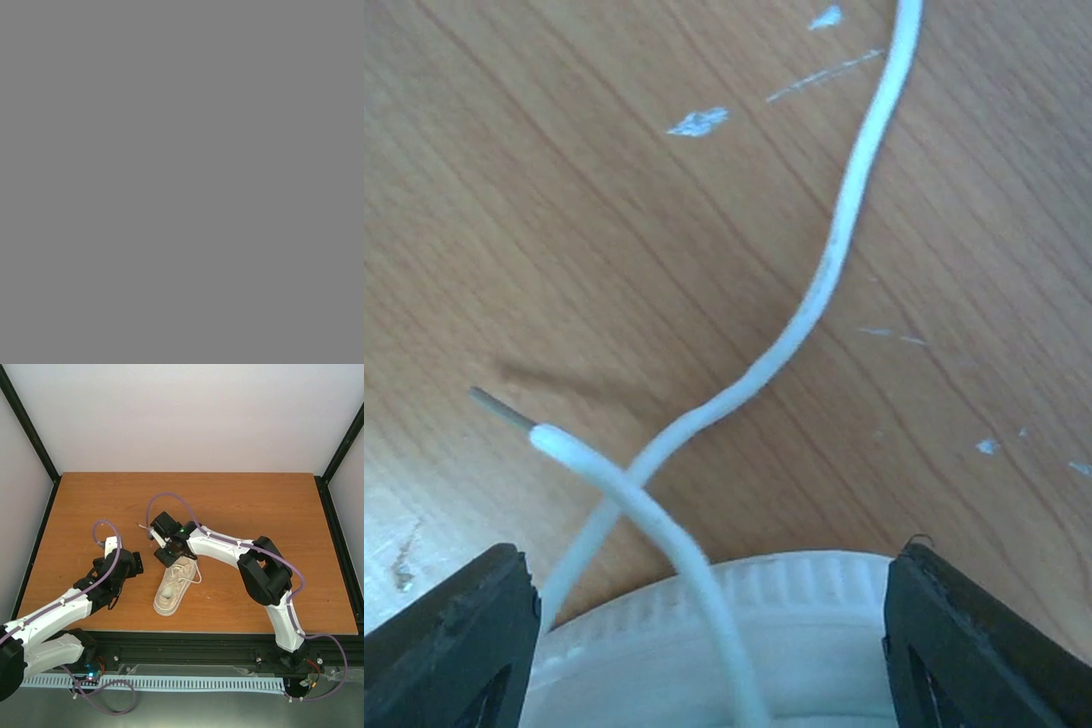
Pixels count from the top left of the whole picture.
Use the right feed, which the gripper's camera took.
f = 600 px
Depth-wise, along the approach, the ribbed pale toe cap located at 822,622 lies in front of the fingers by 2.7cm.
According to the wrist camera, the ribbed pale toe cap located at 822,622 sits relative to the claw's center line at 4.2cm down.
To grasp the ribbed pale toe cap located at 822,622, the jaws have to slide right.
